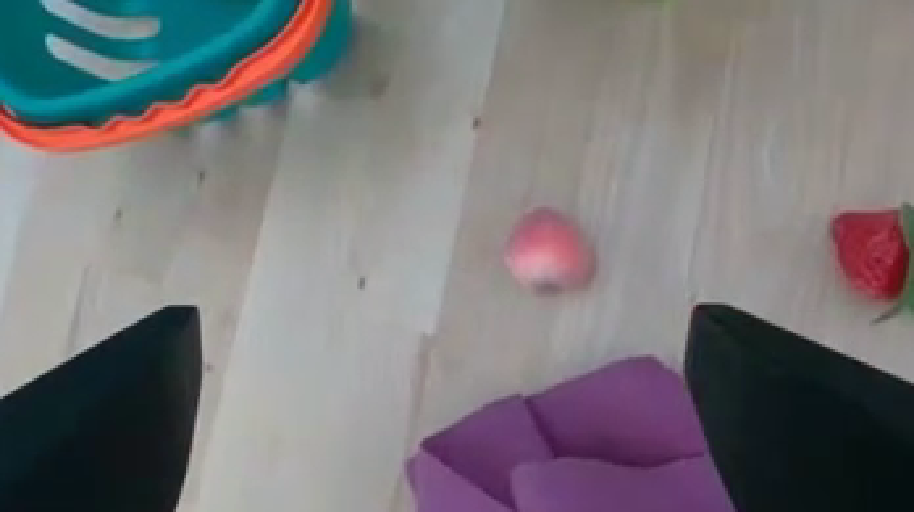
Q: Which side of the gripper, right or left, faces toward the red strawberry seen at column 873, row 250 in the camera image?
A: right
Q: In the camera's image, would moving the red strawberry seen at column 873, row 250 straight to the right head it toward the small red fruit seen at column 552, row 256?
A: no
